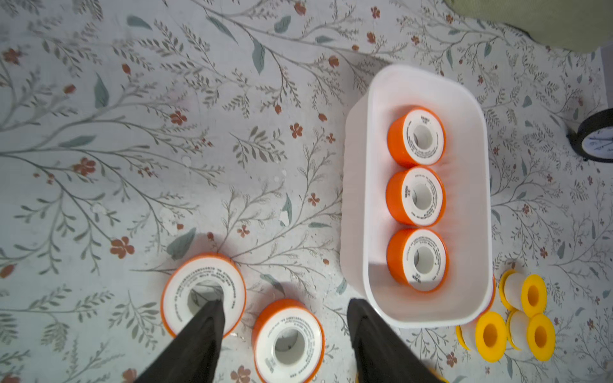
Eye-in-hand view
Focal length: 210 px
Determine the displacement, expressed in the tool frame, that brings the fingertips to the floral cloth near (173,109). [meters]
It's 0.118 m left, 0.058 m up and 0.163 m forward.
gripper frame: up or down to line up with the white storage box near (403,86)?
Move the gripper up.
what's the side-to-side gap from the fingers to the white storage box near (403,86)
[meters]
My estimate is 0.129 m right.
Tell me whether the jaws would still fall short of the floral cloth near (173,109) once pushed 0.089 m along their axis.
yes
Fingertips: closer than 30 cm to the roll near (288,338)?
yes
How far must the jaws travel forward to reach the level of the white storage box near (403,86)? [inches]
Something like 8.2 in.
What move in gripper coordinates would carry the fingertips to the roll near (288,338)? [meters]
Measured from the fingertips in the end effector's frame, the roll near (288,338) lies 0.003 m left, 0.142 m down and 0.072 m forward.
